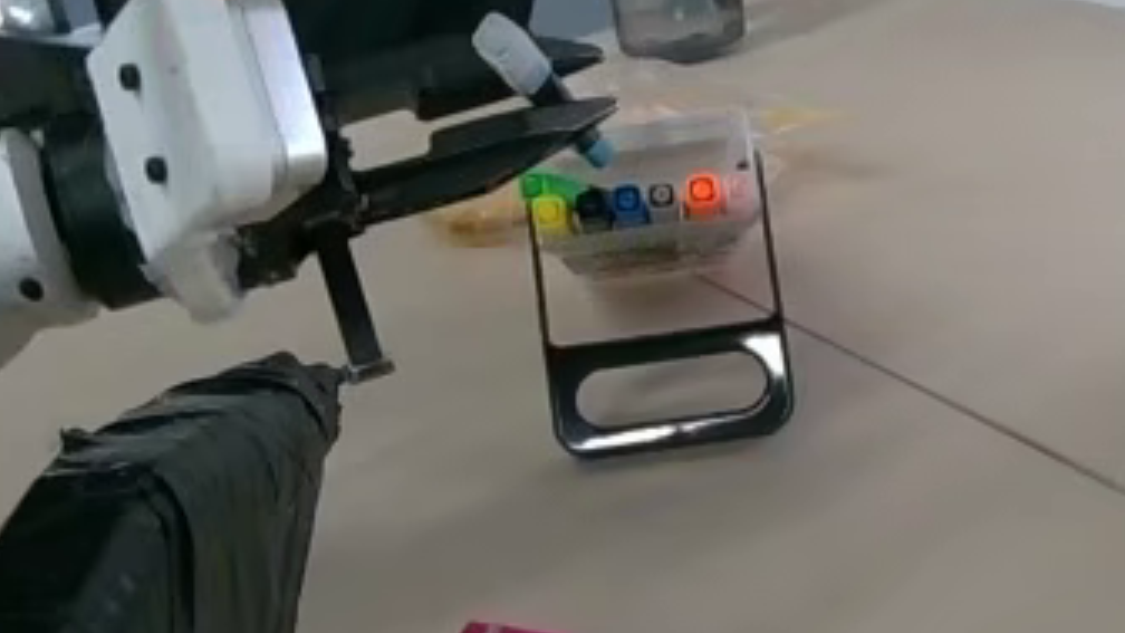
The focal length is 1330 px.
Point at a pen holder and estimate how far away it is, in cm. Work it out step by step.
Location: (671, 209)
Edge pixels: (636, 125), (679, 447)
Span in the image = sqrt((679 - 636)^2 + (447 - 125)^2) = 325 px
True span ≈ 10.4 cm
Distance from the camera = focal length * true span / span in the image = 1330 * 10.4 / 325 = 42.6 cm
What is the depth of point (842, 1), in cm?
82.1
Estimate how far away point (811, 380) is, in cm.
43.6
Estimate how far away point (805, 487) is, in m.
0.383
